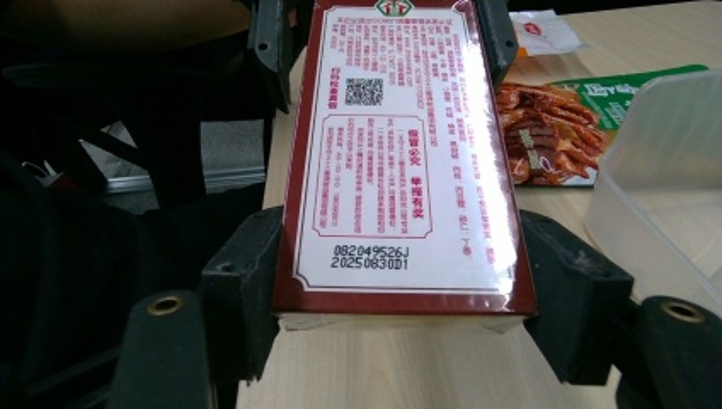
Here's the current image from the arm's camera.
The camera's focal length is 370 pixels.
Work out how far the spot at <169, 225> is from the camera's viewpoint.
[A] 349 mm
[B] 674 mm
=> A
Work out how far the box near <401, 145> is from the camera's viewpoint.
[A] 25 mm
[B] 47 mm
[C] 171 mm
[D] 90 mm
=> D
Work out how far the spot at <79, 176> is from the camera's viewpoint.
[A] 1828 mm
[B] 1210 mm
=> B
